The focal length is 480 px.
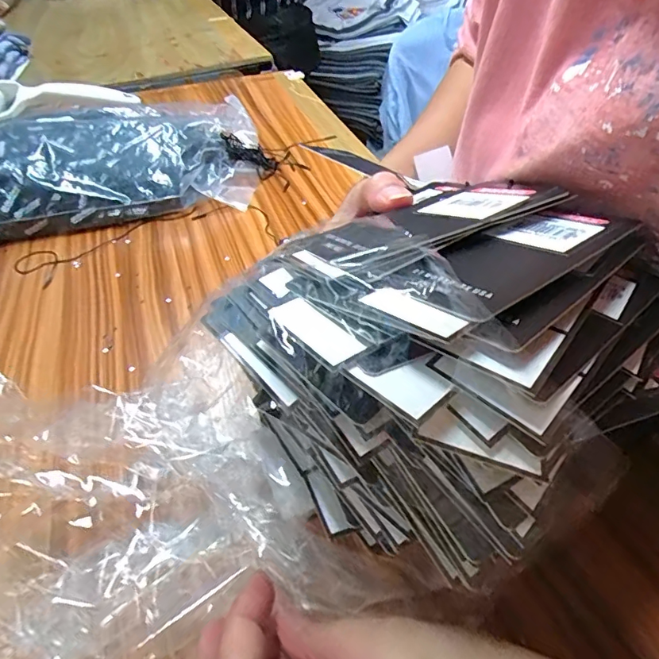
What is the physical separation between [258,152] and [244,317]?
33.2cm

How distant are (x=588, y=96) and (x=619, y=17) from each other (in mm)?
32

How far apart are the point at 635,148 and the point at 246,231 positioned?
287 mm

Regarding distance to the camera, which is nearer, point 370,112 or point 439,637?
point 439,637

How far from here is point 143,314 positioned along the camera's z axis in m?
0.33

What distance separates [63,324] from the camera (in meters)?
0.32

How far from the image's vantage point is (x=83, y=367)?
0.974ft

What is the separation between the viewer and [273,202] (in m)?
0.43

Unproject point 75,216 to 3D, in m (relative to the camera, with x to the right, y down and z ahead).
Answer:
(-0.210, -0.094, 0.387)

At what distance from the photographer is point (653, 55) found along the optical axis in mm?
163

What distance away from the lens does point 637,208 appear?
7.66 inches

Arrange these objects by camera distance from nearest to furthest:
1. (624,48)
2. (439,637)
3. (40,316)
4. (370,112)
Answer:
(439,637) < (624,48) < (40,316) < (370,112)

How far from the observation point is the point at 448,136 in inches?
13.45

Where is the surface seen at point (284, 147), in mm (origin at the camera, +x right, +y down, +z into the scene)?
(-48, -193, 495)

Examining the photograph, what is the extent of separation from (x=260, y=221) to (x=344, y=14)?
1614 mm

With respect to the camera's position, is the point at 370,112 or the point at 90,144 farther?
the point at 370,112

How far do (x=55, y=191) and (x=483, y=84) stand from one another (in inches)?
13.04

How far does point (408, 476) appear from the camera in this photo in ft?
0.52

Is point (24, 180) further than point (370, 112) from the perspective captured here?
No

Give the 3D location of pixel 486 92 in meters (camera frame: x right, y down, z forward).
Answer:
(0.081, -0.123, 0.244)

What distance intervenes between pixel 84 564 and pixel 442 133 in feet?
1.07

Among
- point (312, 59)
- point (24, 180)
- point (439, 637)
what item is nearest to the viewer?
point (439, 637)

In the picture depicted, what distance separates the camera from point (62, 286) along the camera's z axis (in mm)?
351
